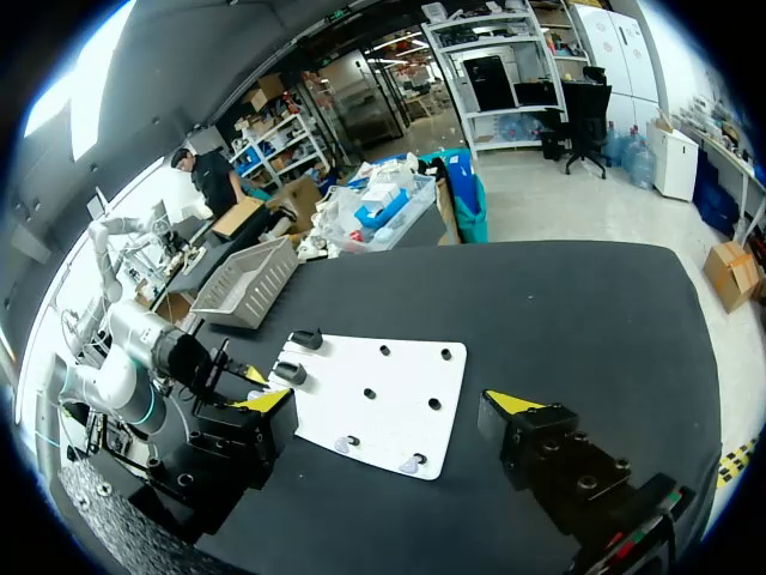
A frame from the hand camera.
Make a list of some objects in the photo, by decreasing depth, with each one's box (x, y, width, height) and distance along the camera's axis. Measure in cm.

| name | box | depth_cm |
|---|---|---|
| cardboard box | [267, 176, 55, 59] | 265.6 |
| cardboard box | [212, 196, 53, 42] | 130.0 |
| cardboard box | [436, 178, 26, 66] | 109.6 |
| clear plastic bin | [322, 175, 114, 78] | 74.1 |
| gray plastic basket | [190, 237, 108, 91] | 51.3 |
| white board with holes | [268, 334, 199, 146] | 27.2 |

